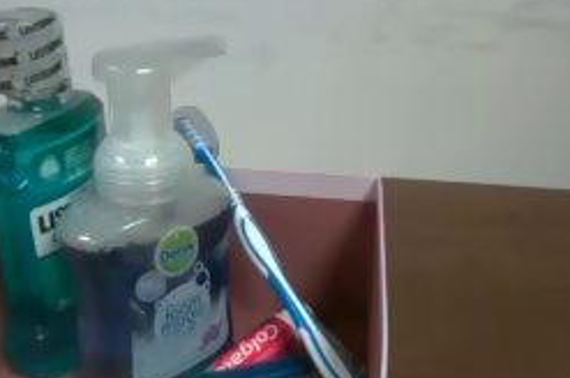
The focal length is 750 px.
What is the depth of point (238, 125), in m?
0.618
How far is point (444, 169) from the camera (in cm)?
62.2
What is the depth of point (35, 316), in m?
0.360
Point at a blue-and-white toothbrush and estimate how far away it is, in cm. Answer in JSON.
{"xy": [338, 367], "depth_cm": 34.9}
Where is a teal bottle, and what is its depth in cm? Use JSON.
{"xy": [31, 146], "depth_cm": 31.9}
